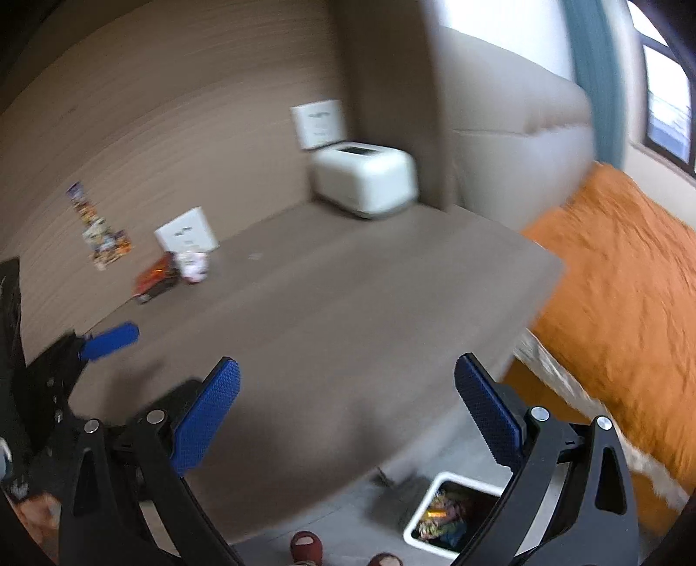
The actual distance between the spot at 155,415 and the spot at 357,206 is close to 15.0 inches.
Of the pair the spot at 357,206 and the spot at 155,415, the one farther out is the spot at 357,206.
In camera coordinates, the spot at 346,418 has a depth of 7.6 inches.
The estimated depth of the spot at 421,429 from the camera is 6.9 inches.
Depth-wise, of the spot at 331,160 and the spot at 192,342, the nearer is the spot at 192,342.
The camera sees the spot at 491,495 at a depth of 17.2 inches.
